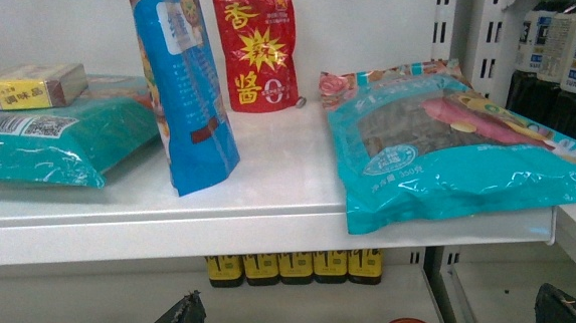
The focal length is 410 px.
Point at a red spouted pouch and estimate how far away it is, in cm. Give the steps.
Position in the image: (255, 14)
Opposite edges: (222, 47), (295, 34)
Span in pixels = √((295 − 222)² + (47 − 34)²) = 74 px
Real span ≈ 9.4 cm
Distance from the camera = focal length × real span ÷ span in pixels = 410 × 9.4 ÷ 74 = 52.1 cm
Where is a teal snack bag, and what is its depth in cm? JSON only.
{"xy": [177, 59], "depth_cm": 28.4}
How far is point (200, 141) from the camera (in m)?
0.32
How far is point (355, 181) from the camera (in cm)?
30.5
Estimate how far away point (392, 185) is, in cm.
28.0
